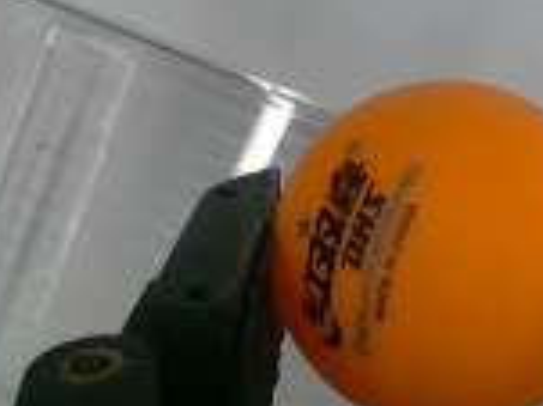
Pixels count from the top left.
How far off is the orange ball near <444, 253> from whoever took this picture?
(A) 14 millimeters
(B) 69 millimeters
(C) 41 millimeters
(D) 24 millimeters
B

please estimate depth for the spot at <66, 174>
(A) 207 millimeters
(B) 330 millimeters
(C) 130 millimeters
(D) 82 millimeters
B

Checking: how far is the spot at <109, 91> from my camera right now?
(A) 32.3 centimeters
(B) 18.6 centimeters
A

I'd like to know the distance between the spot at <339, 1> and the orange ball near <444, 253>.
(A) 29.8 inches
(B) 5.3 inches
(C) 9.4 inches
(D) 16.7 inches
C

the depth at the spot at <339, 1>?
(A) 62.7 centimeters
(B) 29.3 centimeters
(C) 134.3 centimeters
B

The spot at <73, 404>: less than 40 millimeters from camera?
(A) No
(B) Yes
A

